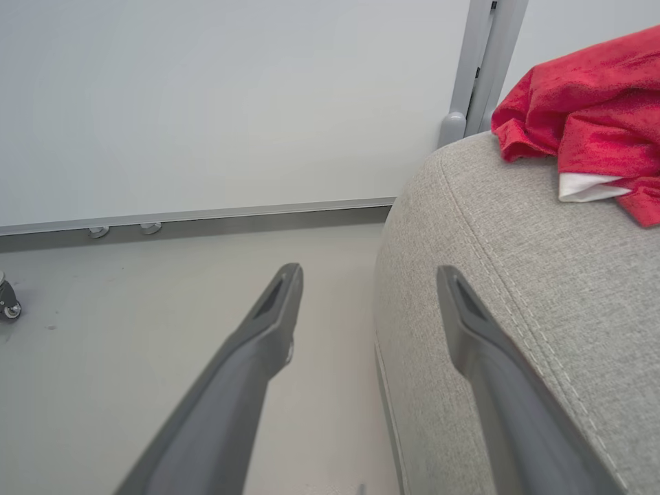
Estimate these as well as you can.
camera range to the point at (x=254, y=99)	48.9 centimeters
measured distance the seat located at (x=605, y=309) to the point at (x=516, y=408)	11.8 centimeters
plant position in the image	Can't see any plant
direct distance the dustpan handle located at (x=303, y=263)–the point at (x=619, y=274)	Not in this picture
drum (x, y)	Not visible
